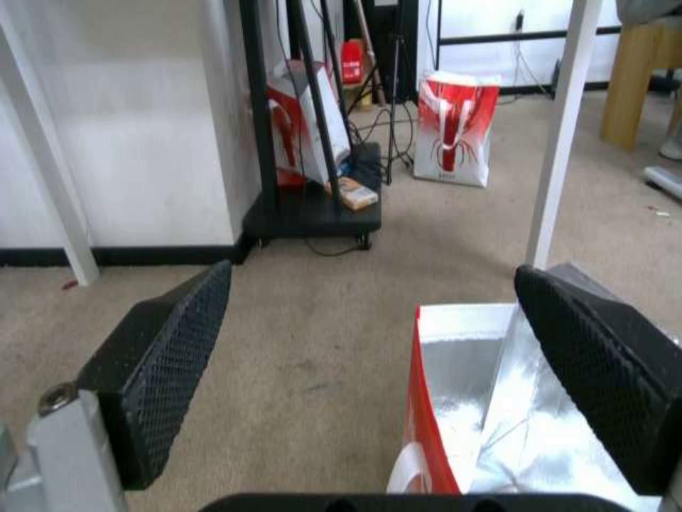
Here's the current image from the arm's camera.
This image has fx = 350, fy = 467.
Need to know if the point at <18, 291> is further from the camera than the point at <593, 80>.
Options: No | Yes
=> No
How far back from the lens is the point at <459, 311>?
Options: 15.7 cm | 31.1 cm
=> 31.1 cm
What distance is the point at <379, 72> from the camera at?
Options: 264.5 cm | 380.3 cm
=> 264.5 cm
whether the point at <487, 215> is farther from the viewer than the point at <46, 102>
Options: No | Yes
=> Yes
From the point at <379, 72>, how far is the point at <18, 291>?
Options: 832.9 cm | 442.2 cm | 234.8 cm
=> 234.8 cm
